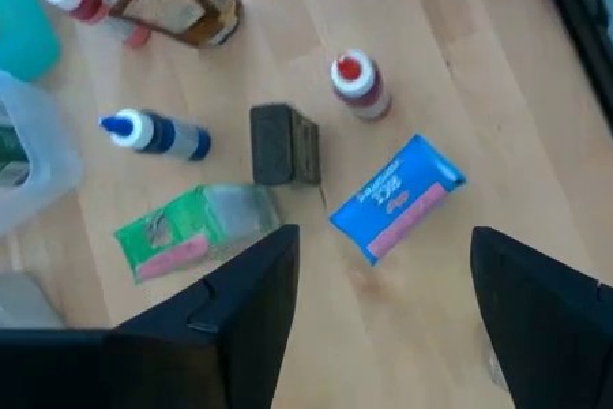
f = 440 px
Prompt: Is the blue-capped bottle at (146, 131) narrow enough to fit between gripper fingers that open to 5 centimeters? Write 1 for yes and 0 for no.
Response: 1

Prompt: Keeping the camera still, which direction would the green packet have to move to be centred left-to-right in the image? Answer left or right.
Response: right

